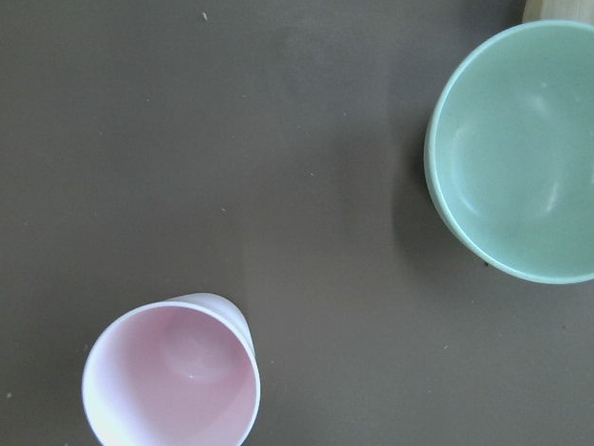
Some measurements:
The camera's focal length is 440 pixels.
Question: Along the viewing direction, how far away is the spot at pixel (86, 338)?
Answer: 27.2 cm

Question: Give me the range from the camera to the spot at pixel (308, 230).
Answer: 27.6 cm

Question: Is the spot at pixel (586, 368) at less than 16 cm from the camera? Write 1 for yes and 0 for no.
Answer: 0

Question: what depth is the spot at pixel (280, 159) at
Answer: 27.5 cm

Question: Distance of the spot at pixel (265, 323) from the lens?
Answer: 27.6 cm

Question: depth of the spot at pixel (151, 214)
Answer: 27.2 cm

Question: Find the distance between the spot at pixel (508, 170) and the camera.
Answer: 27.7 cm

